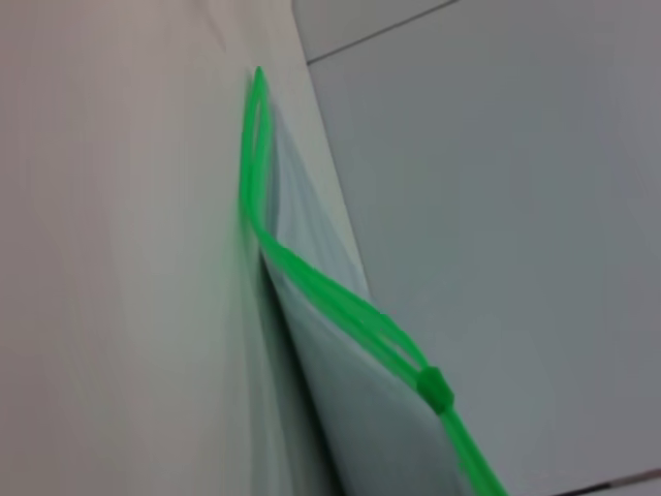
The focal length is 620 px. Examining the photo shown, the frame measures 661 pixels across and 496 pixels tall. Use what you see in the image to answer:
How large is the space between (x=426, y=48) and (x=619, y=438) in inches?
12.82

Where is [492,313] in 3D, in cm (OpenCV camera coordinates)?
(11.2, 4.7, 45.6)

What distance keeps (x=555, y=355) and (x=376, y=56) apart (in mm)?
279

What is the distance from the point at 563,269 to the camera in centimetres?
44.7

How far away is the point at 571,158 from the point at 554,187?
0.081 feet

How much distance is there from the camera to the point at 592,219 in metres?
0.449

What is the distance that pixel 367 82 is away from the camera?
525 mm

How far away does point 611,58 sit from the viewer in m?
0.469

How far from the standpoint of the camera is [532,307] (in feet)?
1.470

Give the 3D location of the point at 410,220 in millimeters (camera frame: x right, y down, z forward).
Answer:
(57, -23, 490)

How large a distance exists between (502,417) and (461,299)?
0.088m

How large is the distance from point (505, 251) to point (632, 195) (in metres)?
0.094

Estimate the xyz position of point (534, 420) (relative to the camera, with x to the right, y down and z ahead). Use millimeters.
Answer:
(134, 117, 430)

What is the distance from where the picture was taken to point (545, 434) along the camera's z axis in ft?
1.397

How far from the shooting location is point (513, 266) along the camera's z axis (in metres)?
0.459

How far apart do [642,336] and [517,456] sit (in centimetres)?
11.6

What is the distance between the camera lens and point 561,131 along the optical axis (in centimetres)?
46.9

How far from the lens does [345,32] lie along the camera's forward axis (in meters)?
0.532
